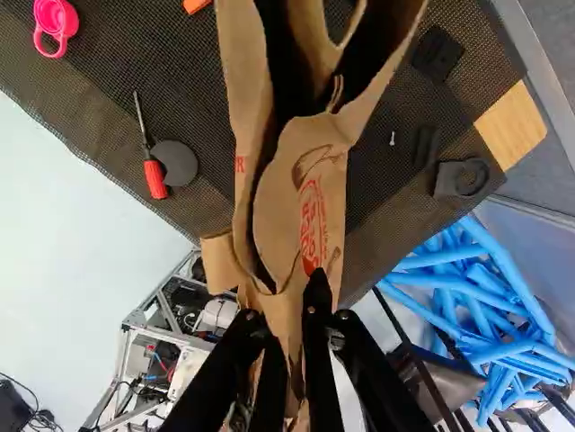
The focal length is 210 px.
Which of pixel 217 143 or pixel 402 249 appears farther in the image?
pixel 402 249

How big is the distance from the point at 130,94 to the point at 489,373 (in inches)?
77.87

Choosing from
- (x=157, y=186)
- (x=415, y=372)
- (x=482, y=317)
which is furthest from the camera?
(x=482, y=317)

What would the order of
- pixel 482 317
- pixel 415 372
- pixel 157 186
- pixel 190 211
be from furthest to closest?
pixel 482 317 > pixel 415 372 > pixel 190 211 > pixel 157 186

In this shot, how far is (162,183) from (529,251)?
1235mm

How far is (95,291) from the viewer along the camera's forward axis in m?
1.210

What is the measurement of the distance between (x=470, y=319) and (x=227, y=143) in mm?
1641

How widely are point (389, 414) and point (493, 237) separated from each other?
4.073ft

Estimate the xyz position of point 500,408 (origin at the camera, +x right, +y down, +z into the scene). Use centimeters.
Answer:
(125.9, 112.8, 125.6)

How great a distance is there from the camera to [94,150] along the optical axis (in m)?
0.356

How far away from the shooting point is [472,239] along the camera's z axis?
99.7 centimetres

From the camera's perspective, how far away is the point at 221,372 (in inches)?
3.69

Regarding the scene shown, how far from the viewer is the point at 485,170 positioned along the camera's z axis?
38.2 cm

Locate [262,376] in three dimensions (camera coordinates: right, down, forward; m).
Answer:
(-0.015, 0.066, 0.092)

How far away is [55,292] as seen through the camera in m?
1.200

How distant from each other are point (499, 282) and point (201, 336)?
1423 millimetres

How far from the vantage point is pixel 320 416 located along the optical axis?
3.09 inches

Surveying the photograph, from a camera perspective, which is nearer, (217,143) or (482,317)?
(217,143)

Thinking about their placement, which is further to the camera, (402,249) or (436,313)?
(436,313)

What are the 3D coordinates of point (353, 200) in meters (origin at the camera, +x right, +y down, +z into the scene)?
(0.106, -0.046, 0.400)

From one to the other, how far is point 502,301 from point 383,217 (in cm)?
121.4

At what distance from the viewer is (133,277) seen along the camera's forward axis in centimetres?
119.2

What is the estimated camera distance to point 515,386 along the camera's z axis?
4.028 feet
